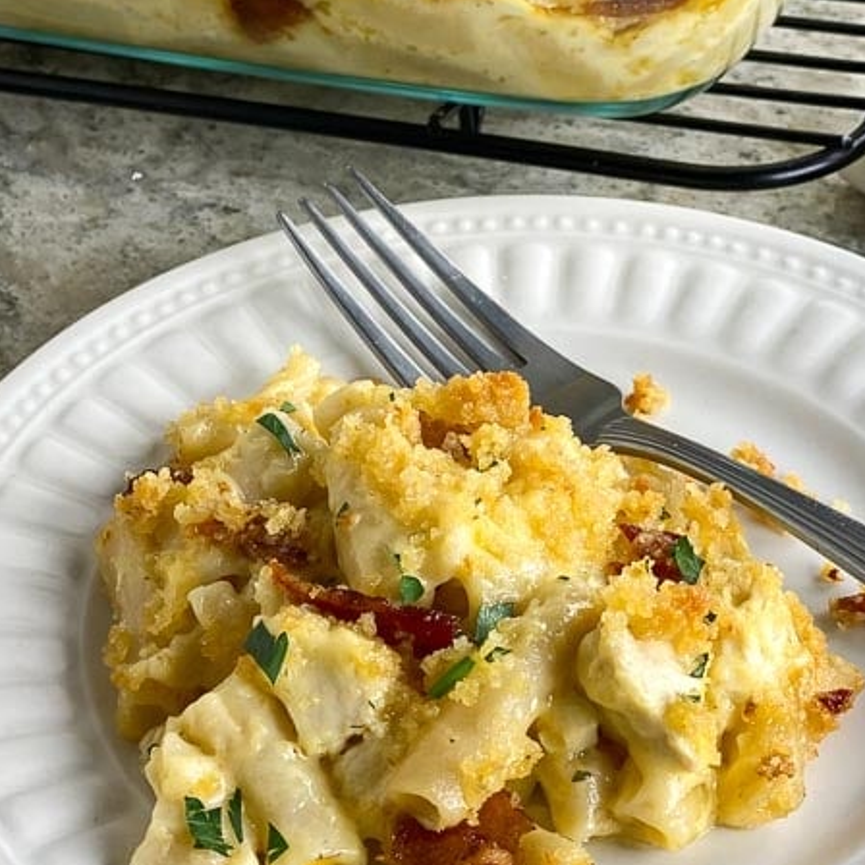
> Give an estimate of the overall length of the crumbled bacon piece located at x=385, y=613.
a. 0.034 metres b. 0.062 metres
a
